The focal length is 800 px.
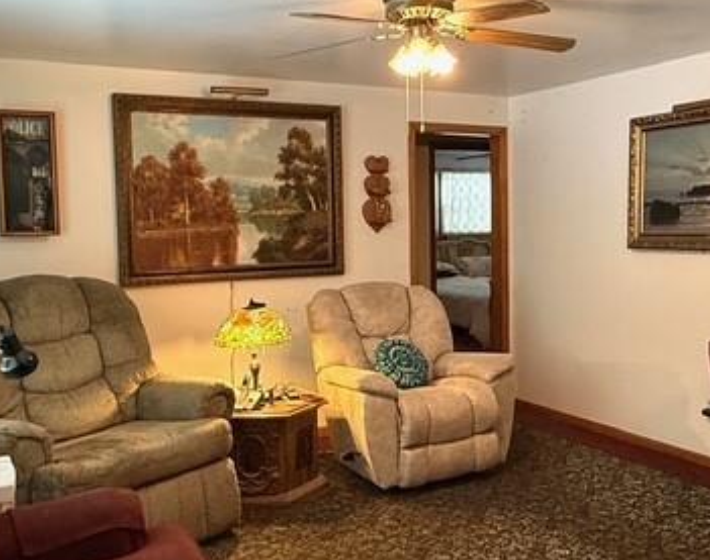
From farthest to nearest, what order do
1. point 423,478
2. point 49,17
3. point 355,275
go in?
point 355,275
point 423,478
point 49,17

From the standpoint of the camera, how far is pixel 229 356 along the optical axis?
4.89m

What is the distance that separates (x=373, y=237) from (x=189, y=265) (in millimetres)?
1267

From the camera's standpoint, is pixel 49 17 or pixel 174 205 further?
pixel 174 205

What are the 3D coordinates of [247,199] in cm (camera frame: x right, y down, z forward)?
(-65, -49, 489)

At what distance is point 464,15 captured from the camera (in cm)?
286

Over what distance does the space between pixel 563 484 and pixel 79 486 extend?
2445 millimetres

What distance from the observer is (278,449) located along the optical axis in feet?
13.2

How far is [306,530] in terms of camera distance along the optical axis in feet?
12.1

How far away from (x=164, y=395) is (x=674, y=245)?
292 cm

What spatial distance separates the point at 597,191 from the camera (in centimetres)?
510

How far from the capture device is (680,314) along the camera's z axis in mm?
4570

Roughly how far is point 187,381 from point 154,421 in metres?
0.24

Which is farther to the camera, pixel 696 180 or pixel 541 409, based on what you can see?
pixel 541 409

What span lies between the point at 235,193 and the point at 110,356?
1326mm

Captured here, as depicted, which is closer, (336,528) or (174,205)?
(336,528)

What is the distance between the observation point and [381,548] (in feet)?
11.3

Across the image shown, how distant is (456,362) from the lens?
4.58m

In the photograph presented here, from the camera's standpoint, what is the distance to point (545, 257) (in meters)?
5.58

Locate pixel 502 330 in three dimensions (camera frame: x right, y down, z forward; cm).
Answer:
(110, 38, 594)

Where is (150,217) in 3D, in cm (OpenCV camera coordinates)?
(-116, -36, 462)

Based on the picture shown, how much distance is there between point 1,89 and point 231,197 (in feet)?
4.42

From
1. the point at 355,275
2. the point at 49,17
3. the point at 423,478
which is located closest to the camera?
the point at 49,17
